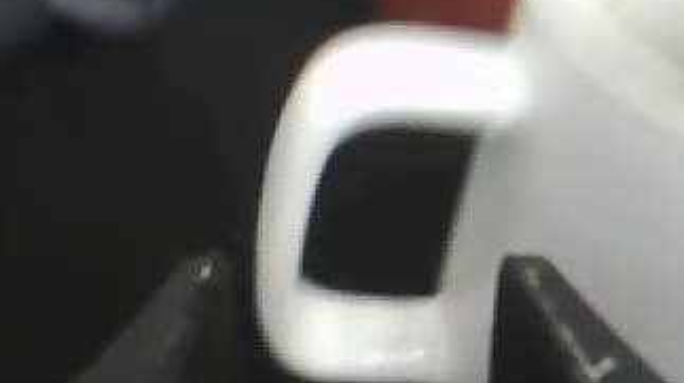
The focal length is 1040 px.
Please estimate the fingertips' distance from the handle at <363, 216>. No need to be exact.
Answer: Roughly 10 centimetres.
